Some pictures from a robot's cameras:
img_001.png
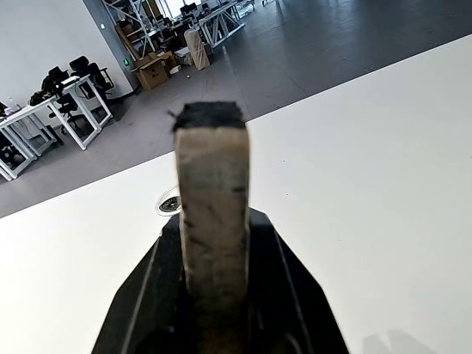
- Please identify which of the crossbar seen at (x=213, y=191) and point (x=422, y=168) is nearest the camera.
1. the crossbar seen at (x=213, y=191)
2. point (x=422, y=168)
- 1
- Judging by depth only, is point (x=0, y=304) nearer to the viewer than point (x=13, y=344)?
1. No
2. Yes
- 1
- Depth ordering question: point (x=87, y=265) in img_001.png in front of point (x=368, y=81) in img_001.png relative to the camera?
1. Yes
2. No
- 1
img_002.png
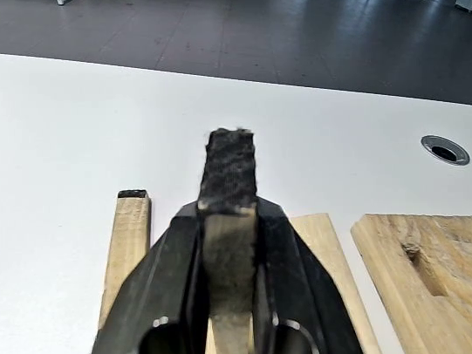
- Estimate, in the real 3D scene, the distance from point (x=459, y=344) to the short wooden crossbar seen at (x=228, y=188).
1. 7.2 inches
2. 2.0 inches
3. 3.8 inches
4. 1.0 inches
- 1
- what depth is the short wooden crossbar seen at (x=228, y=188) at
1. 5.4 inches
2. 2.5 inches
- 2
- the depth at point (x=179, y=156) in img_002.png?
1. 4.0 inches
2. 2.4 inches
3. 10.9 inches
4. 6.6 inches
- 3
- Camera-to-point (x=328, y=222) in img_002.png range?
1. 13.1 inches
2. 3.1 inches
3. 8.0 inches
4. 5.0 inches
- 3
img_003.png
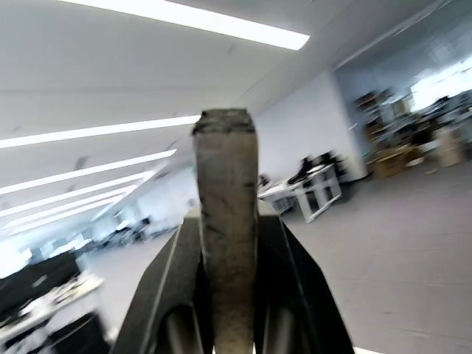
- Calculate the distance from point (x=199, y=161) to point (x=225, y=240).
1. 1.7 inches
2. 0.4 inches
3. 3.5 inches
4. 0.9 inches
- 4
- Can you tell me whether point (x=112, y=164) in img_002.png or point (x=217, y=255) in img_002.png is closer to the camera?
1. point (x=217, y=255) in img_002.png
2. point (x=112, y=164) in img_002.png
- 1
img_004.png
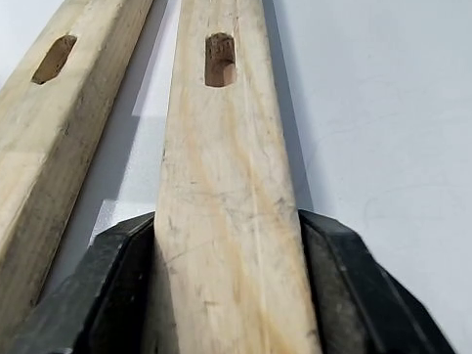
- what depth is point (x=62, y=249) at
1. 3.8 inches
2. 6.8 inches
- 1
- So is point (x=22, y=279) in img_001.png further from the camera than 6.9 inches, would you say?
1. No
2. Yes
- 2
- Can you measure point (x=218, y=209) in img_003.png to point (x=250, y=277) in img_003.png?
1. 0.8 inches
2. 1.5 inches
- 1
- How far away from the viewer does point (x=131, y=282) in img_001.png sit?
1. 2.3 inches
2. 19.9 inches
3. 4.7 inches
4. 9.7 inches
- 1
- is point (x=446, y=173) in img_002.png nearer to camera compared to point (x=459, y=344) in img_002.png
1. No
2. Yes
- 1
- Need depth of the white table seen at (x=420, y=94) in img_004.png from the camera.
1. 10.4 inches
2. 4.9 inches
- 2
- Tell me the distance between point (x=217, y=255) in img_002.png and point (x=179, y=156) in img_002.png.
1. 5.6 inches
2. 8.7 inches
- 2
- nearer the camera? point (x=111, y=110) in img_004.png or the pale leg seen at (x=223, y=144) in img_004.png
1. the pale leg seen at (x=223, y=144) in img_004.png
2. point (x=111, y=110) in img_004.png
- 1
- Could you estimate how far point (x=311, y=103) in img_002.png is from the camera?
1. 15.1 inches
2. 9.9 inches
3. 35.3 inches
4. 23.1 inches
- 1
